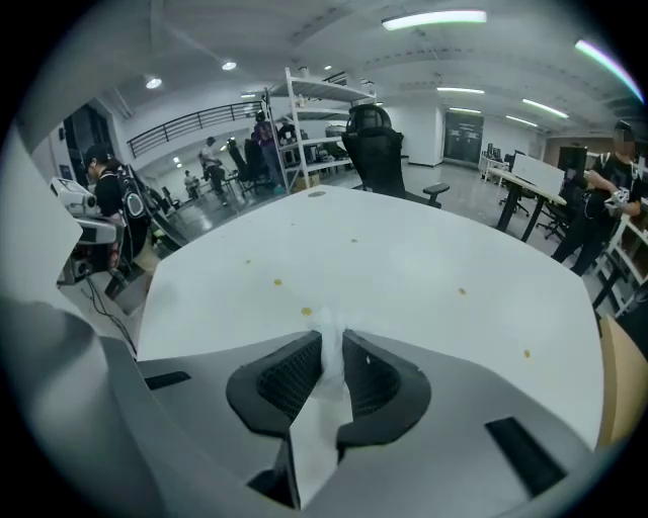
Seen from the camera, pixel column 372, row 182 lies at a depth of 91.3 cm.
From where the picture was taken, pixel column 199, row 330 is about 14.0 cm away.
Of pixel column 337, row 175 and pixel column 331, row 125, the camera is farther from pixel column 337, row 175.
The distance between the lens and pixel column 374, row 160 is 76.1 cm.
